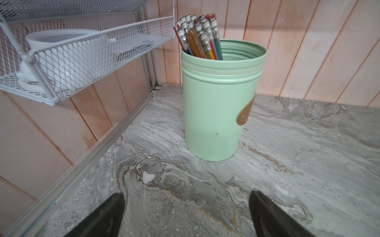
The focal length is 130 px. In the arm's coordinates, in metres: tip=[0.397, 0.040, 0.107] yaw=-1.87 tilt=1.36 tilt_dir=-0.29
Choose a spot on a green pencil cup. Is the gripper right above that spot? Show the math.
Green pencil cup: at (214, 106)
Going straight down, the gripper lands at: (189, 235)
Gap right in the image ≈ 0.034 m
Gap up in the image ≈ 0.097 m
Image right, in the arm's axes = (cos(yaw), sin(yaw)) = (cos(-1.87), sin(-1.87)) = (-0.295, -0.956)
Image up, in the arm's axes = (-sin(yaw), cos(yaw)) = (0.956, -0.295)
Move = gap right × image right + gap up × image up = 0.034 × (-0.295, -0.956) + 0.097 × (0.956, -0.295) = (0.083, -0.061) m
Goal = tip + move = (0.397, 0.040) + (0.083, -0.061) = (0.480, -0.021) m
Length of the move = √(0.083² + (-0.061)²) = 0.103 m
Lined up (within 0.02 m)? 0.103 ≥ 0.02, so no
